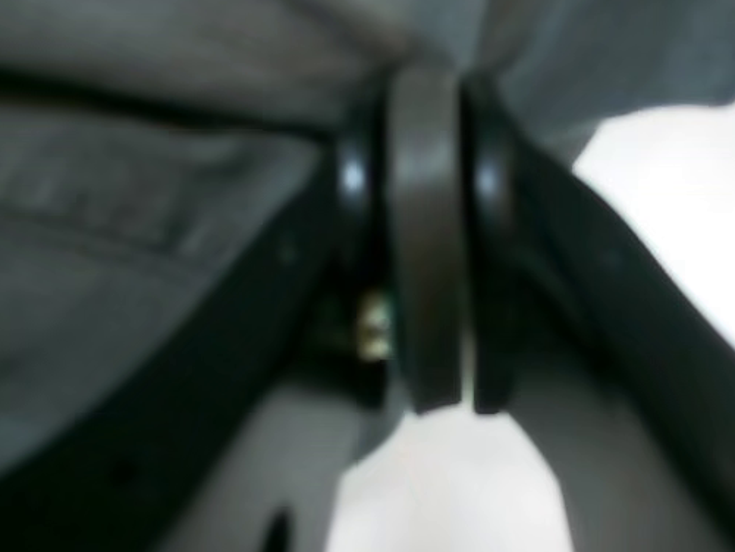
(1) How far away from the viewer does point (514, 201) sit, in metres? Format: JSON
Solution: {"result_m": 0.090}
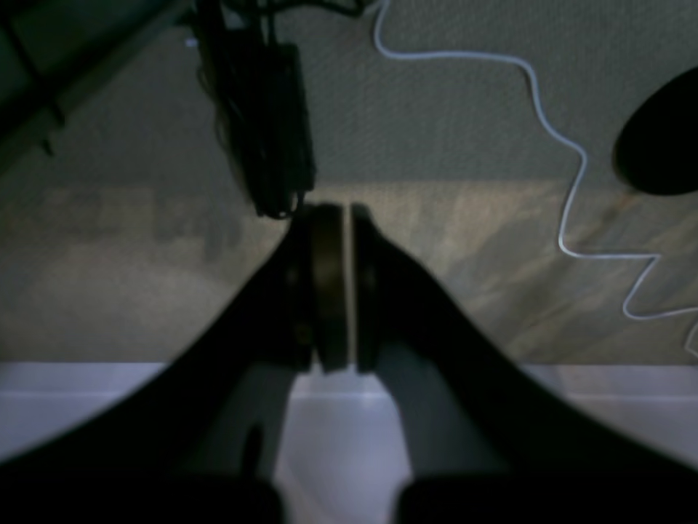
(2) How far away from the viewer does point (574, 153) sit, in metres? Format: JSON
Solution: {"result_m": 0.644}
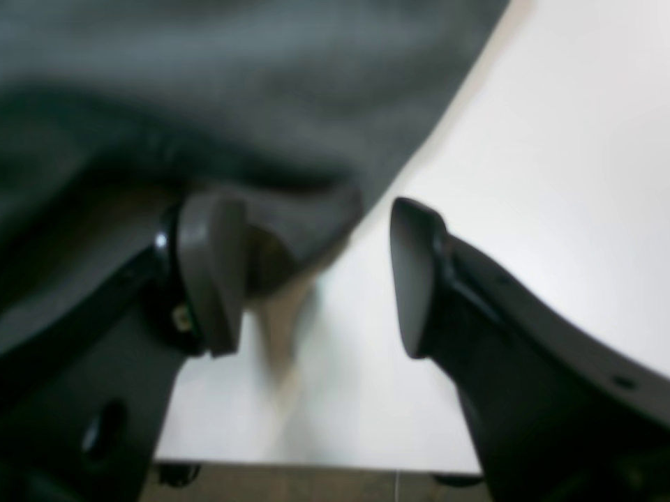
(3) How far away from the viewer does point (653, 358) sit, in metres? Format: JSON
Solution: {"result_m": 0.157}
